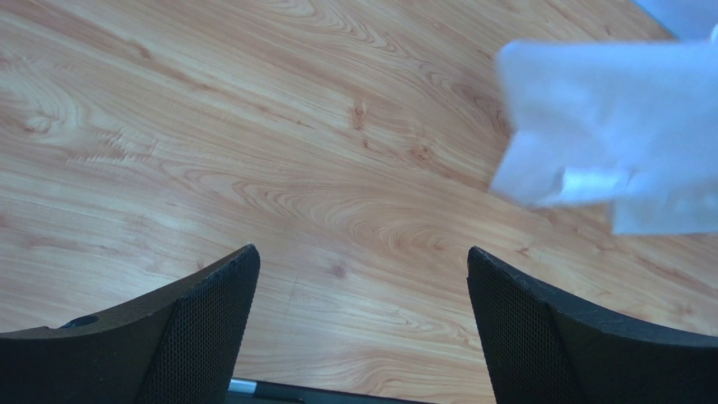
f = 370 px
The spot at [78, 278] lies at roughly 0.29 m from the camera.
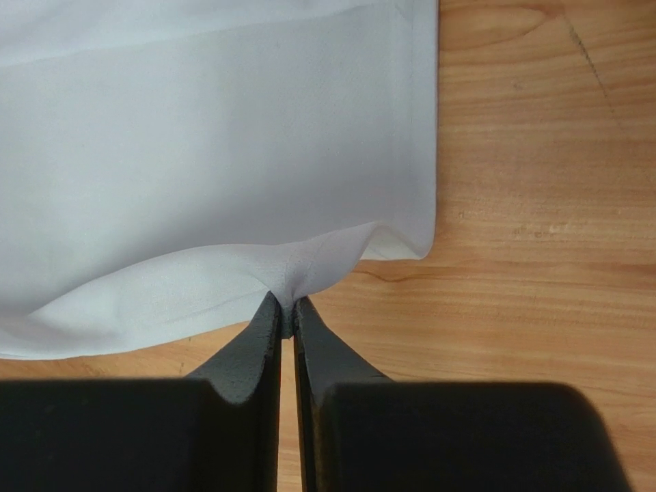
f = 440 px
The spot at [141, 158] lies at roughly 0.23 m from the camera.
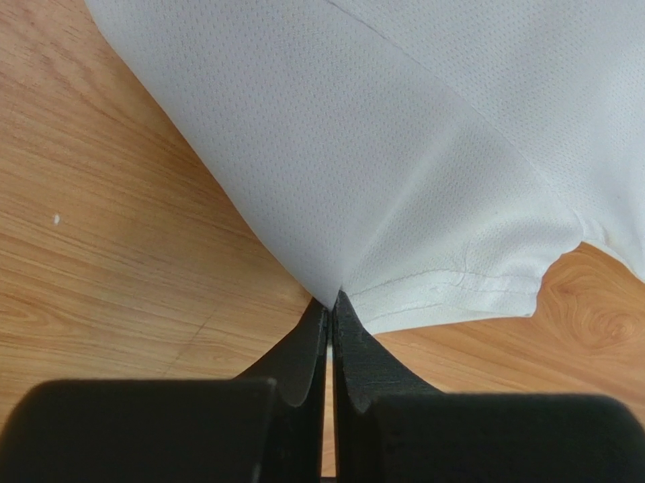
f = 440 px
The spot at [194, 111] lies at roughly 0.11 m from the camera.
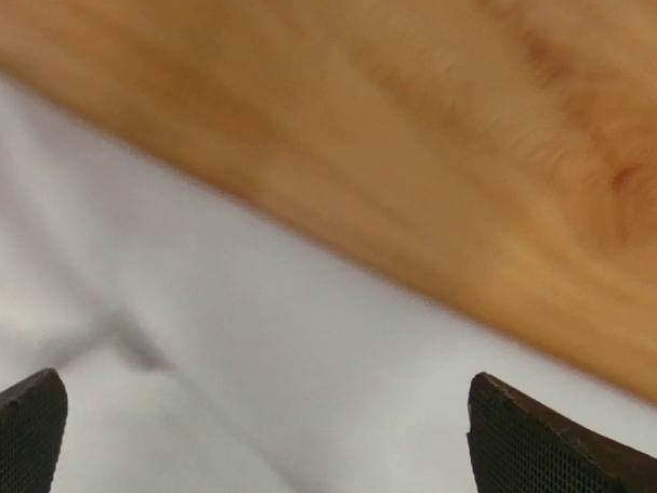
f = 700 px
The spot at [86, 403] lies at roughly 0.23 m from the camera.
